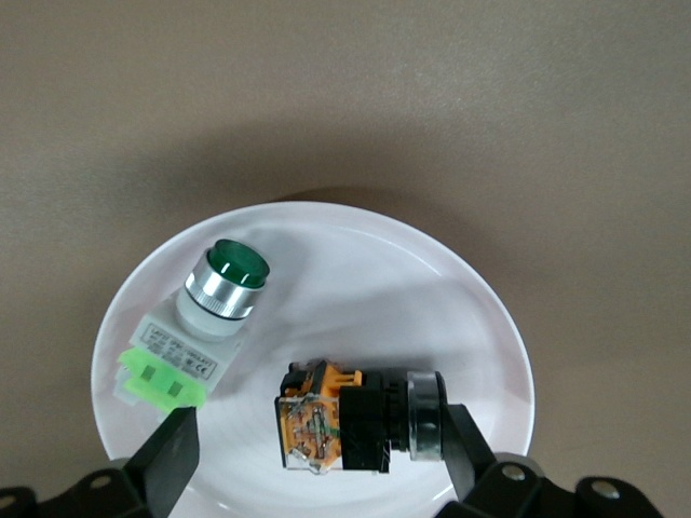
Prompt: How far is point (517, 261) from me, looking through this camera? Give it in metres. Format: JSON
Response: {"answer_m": 0.172}

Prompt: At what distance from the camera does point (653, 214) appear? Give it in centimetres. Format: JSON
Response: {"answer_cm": 16.4}

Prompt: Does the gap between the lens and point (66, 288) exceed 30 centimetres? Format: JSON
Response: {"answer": false}

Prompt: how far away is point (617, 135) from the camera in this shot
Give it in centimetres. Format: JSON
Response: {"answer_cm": 15.6}

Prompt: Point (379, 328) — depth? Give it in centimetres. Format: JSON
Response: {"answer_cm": 18.2}

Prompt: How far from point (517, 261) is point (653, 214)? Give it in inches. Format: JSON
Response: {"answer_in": 2.2}

